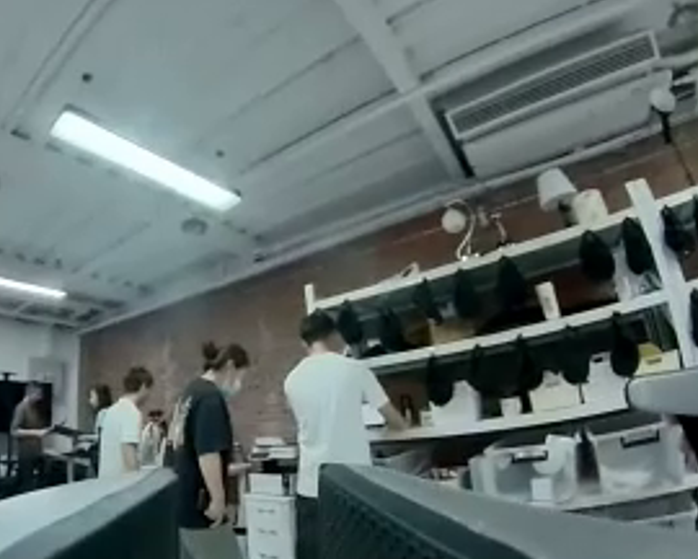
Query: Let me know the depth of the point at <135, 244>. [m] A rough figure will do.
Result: 3.42 m
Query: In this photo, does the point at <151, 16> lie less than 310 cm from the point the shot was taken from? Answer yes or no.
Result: Yes
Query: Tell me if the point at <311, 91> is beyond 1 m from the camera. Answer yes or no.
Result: Yes
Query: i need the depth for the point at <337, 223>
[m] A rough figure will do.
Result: 3.51 m
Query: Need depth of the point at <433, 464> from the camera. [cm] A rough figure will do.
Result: 249 cm
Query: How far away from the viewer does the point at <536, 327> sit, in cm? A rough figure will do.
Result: 200 cm
